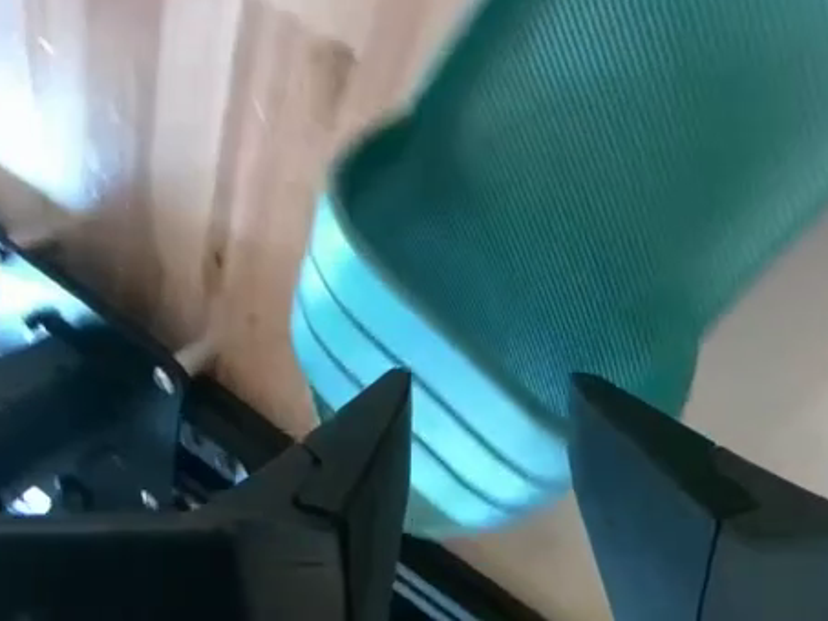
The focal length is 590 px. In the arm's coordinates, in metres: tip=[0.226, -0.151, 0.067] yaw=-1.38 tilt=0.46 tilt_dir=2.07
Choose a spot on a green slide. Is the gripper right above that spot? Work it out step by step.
Green slide: at (624, 221)
Going straight down, the gripper lands at: (558, 308)
Offset right in the image ≈ 0.011 m
Offset up in the image ≈ 0.018 m
Image right, in the arm's axes = (cos(yaw), sin(yaw)) = (cos(-1.38), sin(-1.38)) = (0.190, -0.982)
Image up, in the arm's axes = (-sin(yaw), cos(yaw)) = (0.982, 0.190)
Move = offset right × image right + offset up × image up = 0.011 × (0.190, -0.982) + 0.018 × (0.982, 0.190) = (0.020, -0.007) m
Target = tip + move = (0.226, -0.151) + (0.020, -0.007) = (0.246, -0.158) m
Length of the move = √(0.020² + (-0.007)²) = 0.021 m
Lined up (within 0.02 m)? 0.021 ≥ 0.02, so no
